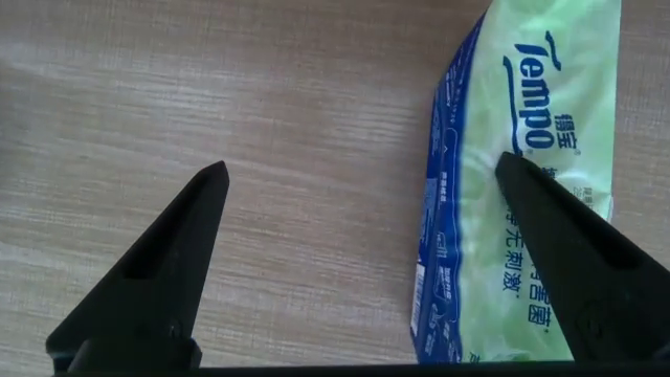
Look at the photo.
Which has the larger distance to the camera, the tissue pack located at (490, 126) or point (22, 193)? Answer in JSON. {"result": "point (22, 193)"}
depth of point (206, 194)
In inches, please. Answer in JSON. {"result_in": 4.0}
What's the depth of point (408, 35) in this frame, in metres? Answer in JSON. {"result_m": 0.211}
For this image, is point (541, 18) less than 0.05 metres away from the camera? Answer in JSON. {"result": false}
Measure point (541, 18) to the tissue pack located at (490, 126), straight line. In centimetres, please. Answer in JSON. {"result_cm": 3.6}
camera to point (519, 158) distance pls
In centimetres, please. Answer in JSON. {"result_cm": 10.4}
